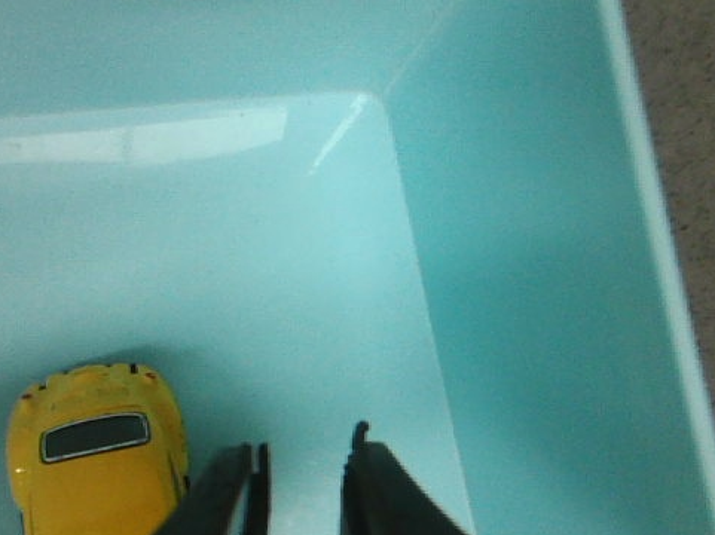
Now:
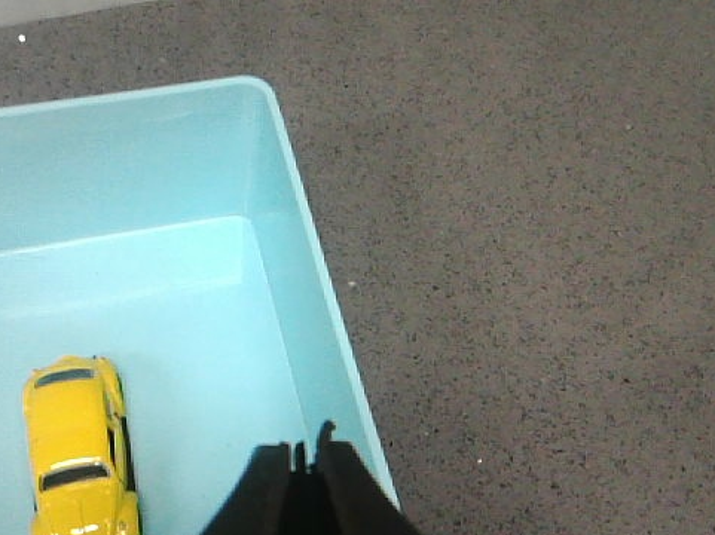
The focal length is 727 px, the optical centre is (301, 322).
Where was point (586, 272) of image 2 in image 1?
out of view
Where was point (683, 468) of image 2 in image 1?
out of view
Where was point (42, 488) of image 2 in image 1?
out of view
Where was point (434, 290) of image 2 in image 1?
hidden
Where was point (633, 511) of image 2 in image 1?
out of view
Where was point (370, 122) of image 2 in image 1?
out of view
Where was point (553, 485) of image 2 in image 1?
out of view
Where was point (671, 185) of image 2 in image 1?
out of view
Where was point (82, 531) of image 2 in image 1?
out of view
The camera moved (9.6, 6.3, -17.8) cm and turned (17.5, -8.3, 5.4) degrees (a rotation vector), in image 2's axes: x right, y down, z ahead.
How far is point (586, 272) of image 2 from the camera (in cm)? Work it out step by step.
Same point in image 1: out of view, so can't triangulate
Depth by eye ≈ 44.3 cm
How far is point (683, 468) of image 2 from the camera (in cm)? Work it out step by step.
Same point in image 1: out of view, so can't triangulate
Depth by eye ≈ 38.7 cm
